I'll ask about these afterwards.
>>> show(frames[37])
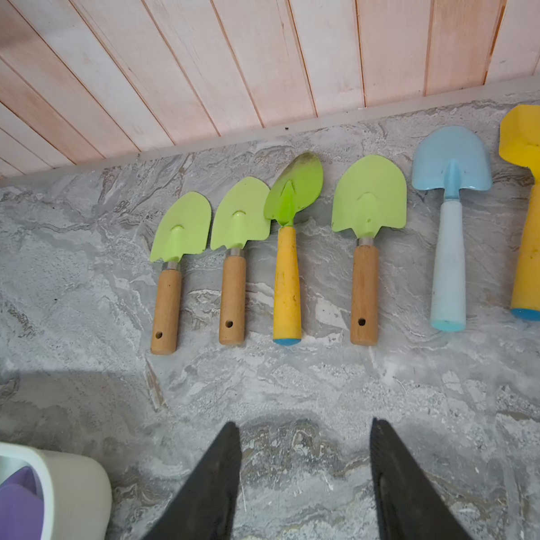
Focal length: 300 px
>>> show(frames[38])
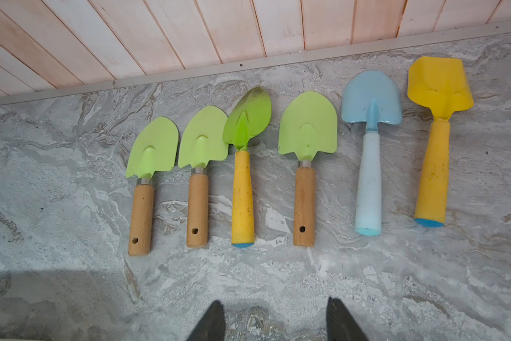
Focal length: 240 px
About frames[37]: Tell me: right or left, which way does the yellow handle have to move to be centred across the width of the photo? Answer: Left
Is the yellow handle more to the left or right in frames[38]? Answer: Right
